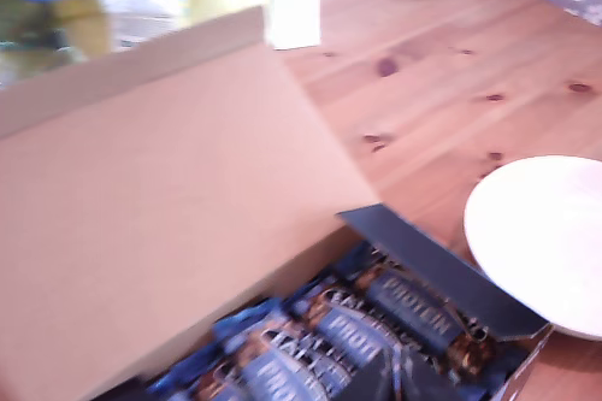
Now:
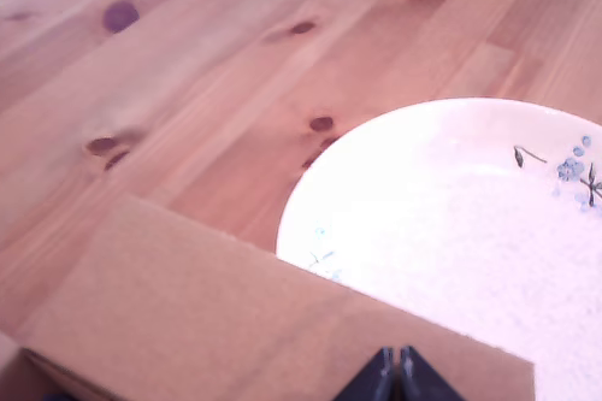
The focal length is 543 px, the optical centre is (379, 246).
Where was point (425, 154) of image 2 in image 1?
[555, 186]
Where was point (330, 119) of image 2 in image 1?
[501, 154]
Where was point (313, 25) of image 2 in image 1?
[502, 97]
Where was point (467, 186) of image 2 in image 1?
[576, 209]
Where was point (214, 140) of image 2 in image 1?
[432, 150]
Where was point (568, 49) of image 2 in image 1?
out of view
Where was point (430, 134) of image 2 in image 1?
[561, 175]
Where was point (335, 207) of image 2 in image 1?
[497, 199]
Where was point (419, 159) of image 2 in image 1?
[551, 188]
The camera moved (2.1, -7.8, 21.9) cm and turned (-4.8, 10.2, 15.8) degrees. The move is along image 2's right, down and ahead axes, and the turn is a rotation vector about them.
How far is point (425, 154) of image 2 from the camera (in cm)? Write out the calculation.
Same point in image 1: (555, 186)
Lens distortion: small
Without the rotation = (555, 186) rotated by (4.8, -10.2, -15.8) degrees = (428, 111)
Disparity in y = 111 - 154 = -43 px
Pixels from centre = 111 - 246 = -135 px
Depth = (focal length * move down - pixels from centre * move ahead) / disparity = (543 * (-7.8) - (-135) * 21.9) / (-43) = (-4235.4 - (-2956.5)) / (-43) = -1278.9 / (-43) = 29.7 cm
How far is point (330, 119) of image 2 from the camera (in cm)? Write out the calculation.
Same point in image 1: (501, 154)
Lens distortion: small
Without the rotation = (501, 154) rotated by (4.8, -10.2, -15.8) degrees = (369, 92)
Disparity in x = 369 - 330 = 39 px
Pixels from centre = 369 - 379 = -10 px
Depth = (focal length * move right - pixels from centre * move ahead) / disparity = (543 * 2.1 - (-10) * 21.9) / 39 = (1140.3 - (-219)) / 39 = 1359.3 / 39 = 34.9 cm
